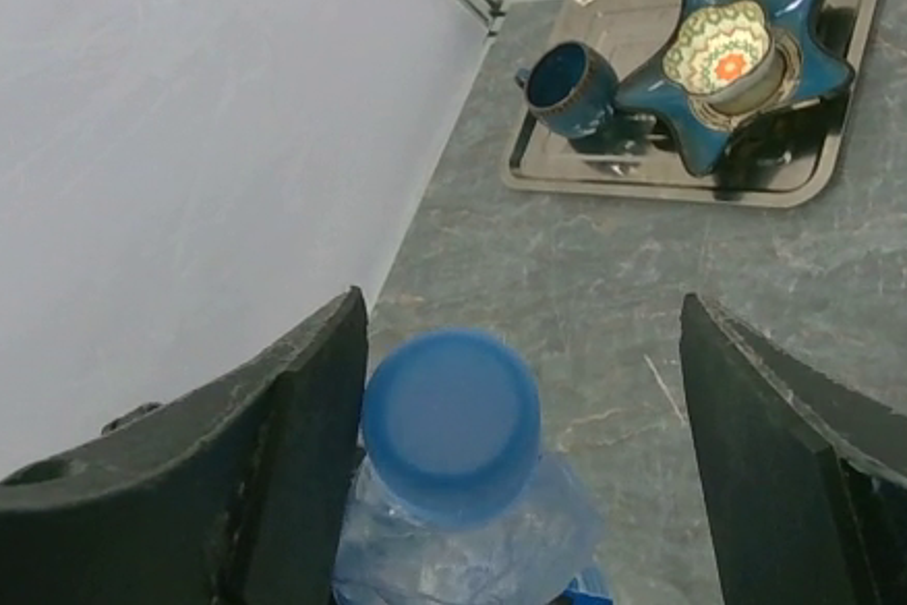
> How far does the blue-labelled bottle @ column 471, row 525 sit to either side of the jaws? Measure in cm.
left by 1.0 centimeters
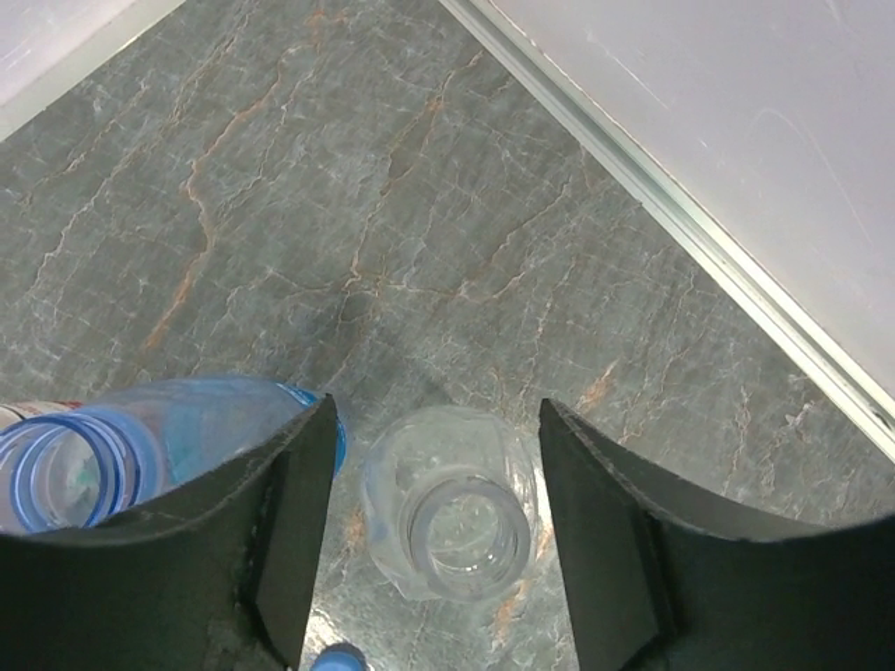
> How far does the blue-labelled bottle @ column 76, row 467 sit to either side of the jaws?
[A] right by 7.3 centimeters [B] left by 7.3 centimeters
B
